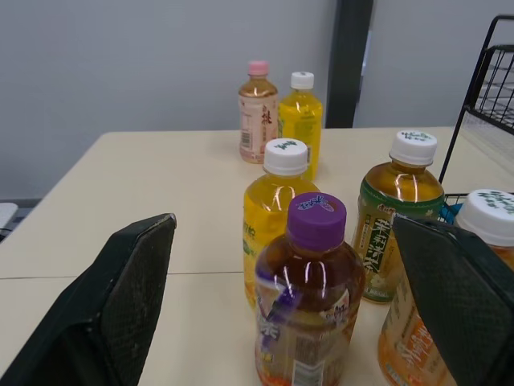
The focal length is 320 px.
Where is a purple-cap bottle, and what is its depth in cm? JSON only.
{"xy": [309, 306], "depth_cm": 15.8}
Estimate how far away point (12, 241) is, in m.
0.363
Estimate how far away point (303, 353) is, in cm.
17.7
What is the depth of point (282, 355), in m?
0.186
